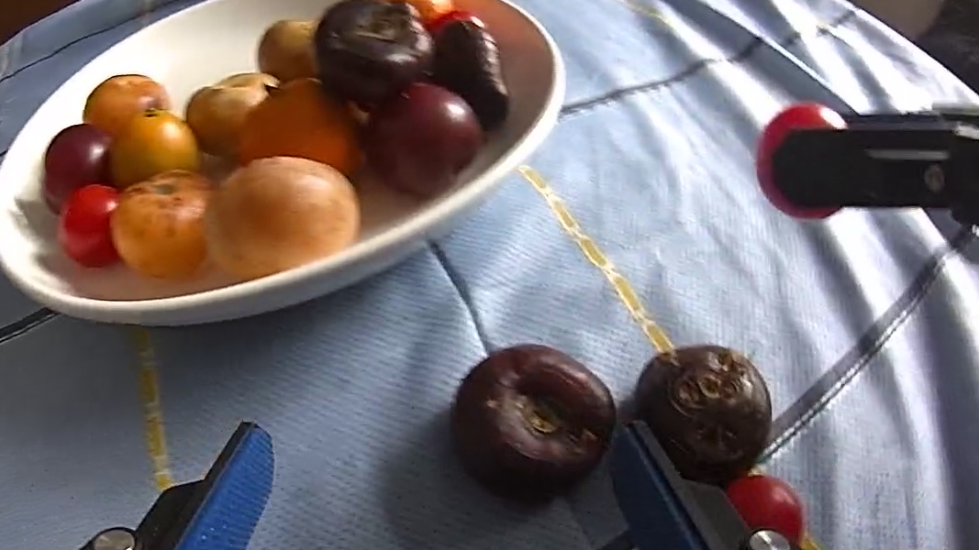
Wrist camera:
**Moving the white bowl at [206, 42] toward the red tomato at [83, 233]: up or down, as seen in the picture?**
down

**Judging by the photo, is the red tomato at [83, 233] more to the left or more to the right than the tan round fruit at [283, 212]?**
left

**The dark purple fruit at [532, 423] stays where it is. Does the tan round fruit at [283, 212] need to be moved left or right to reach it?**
right

